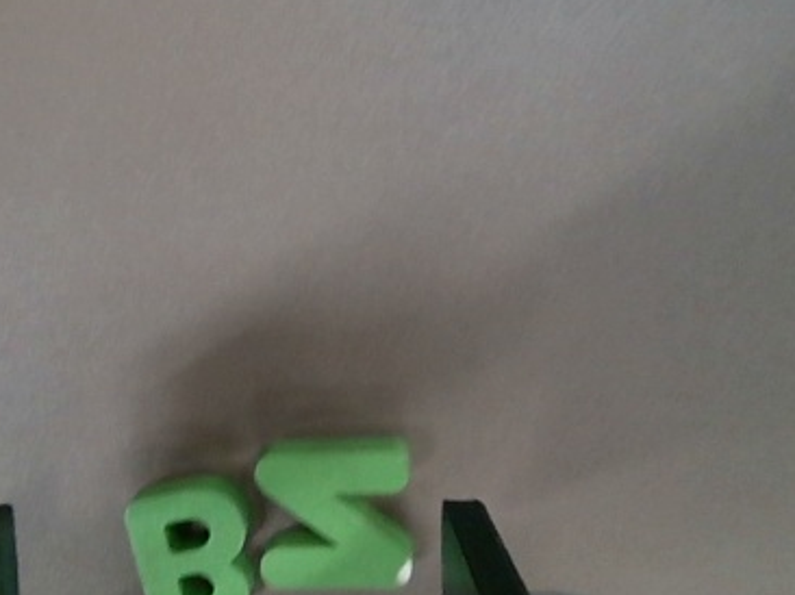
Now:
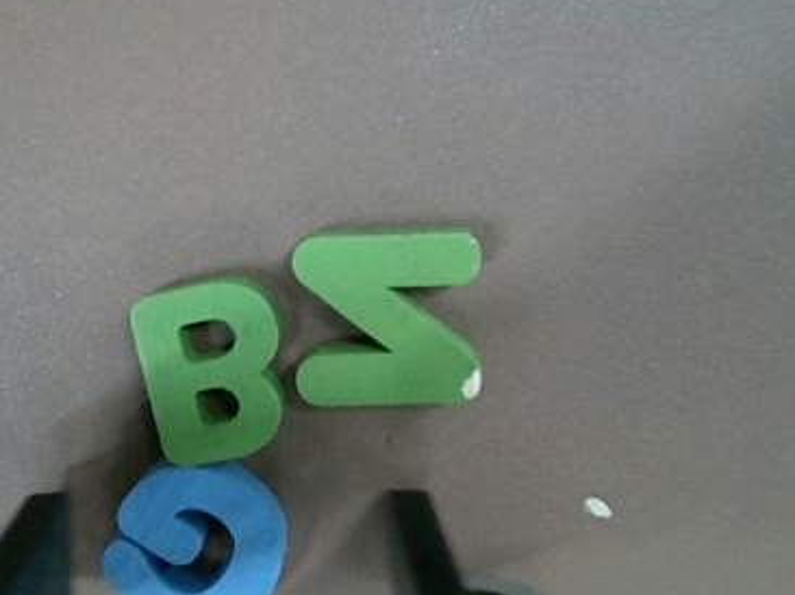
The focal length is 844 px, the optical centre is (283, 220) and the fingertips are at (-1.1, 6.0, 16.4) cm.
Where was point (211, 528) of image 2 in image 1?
out of view
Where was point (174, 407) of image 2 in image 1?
[161, 589]
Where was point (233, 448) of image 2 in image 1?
out of view
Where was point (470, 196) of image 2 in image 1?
[404, 409]
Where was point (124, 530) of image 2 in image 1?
out of view
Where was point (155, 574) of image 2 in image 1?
out of view
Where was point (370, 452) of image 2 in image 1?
out of view
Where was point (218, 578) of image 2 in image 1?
out of view
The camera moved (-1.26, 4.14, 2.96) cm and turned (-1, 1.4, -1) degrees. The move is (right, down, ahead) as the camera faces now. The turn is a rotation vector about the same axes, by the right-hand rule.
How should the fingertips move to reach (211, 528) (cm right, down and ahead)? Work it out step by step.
In image 1: out of view, so can't triangulate
Depth ≈ 15.5 cm
Right of the camera = (x − centre x) × depth / focal length = (211 − 283) × 15.5 / 844 = -1.3 cm
Down from the camera = (y − centre y) × depth / focal length = (528 − 220) × 15.5 / 844 = 5.7 cm
From the fingertips = (right, down, depth) − fingertips = (-1.3, 5.7, 15.5) − (-1.1, 6.0, 16.4) = (-0.2, -0.3, -0.9) cm
Between the fingers? yes
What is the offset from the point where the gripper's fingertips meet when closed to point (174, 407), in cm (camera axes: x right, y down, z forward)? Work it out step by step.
In image 1: (161, 589)
Lens distortion: small
Without the rotation = (161, 589) rotated by (1, -1.4, 1) degrees = (135, 571)
Parallax in y = 571 − 407 = 164 px
Pixels from centre = 571 − 220 = 351 px
Depth = (focal length × move down − pixels from centre × move ahead) / parallax = (844 × 4.14 − 351 × 2.96) / 164 = (3494.16 − 1038.96) / 164 = 2455.2 / 164 = 15.0 cm
Right of the camera = (x − centre x) × depth / focal length = (174 − 283) × 15.0 / 844 = -1.9 cm
Down from the camera = (y − centre y) × depth / focal length = (407 − 220) × 15.0 / 844 = 3.3 cm
From the fingertips = (right, down, depth) − fingertips = (-1.9, 3.3, 15.0) − (-1.1, 6.0, 16.4) = (-0.8, -2.7, -1.4) cm
Between the fingers? no
